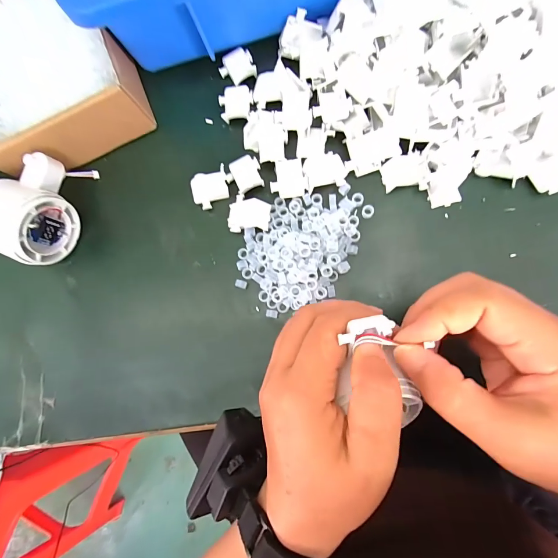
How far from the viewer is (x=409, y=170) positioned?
0.808 ft

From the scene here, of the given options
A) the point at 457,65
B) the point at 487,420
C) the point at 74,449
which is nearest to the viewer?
the point at 487,420

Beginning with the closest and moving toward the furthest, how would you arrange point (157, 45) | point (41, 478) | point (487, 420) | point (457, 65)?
point (487, 420)
point (457, 65)
point (157, 45)
point (41, 478)

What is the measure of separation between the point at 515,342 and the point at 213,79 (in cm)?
30.1

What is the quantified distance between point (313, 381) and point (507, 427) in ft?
0.284

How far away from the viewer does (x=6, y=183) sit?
0.829 ft

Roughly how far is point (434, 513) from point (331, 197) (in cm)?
28.9

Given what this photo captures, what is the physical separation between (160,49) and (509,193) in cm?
29.0

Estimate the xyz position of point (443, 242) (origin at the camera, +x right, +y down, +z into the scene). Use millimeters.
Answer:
(122, -27, 240)

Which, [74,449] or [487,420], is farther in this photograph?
[74,449]

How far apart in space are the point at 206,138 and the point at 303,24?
0.116 m

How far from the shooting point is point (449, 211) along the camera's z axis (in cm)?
24.1

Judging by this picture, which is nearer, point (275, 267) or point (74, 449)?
point (275, 267)

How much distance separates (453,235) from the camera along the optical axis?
0.788 ft

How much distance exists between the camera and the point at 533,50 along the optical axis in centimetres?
19.8

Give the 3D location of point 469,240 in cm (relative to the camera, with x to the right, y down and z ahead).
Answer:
(14.1, -2.9, 23.8)

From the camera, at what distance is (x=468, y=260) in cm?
23.6

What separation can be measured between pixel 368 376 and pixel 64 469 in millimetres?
835

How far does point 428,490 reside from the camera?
0.298 metres

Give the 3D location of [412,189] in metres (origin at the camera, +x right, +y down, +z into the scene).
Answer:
(0.102, -0.068, 0.246)

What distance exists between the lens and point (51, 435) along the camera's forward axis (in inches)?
10.20

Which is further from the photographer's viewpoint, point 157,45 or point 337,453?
point 157,45

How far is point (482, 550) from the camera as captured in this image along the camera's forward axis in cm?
25.7
